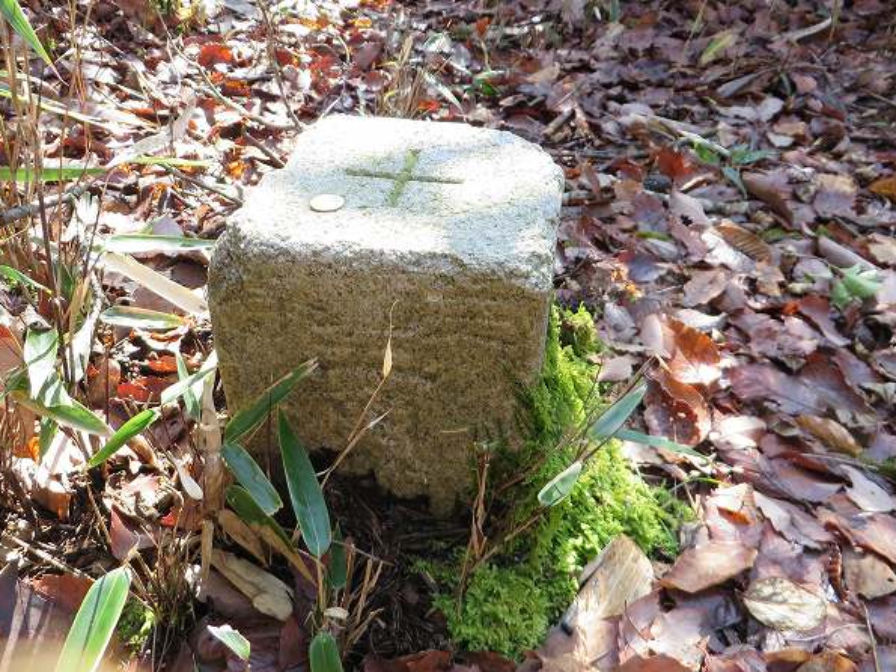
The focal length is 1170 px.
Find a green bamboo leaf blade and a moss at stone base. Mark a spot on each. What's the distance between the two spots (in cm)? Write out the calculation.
Green bamboo leaf blade: at (42, 100), depth ≈ 70.3 cm
Moss at stone base: at (571, 525), depth ≈ 64.6 cm
Difference in the image plane ≈ 39.6 cm
Depth difference = 70.3 - 64.6 = 5.7 cm
Total distance = sqrt(difference in the image plane^2 + depth difference^2) = sqrt(39.6^2 + 5.7^2) = 40.0 cm
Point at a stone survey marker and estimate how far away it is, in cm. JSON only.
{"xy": [402, 270], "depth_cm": 54.8}
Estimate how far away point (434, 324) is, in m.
0.56
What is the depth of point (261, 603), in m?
0.59
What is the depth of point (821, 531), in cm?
68.0
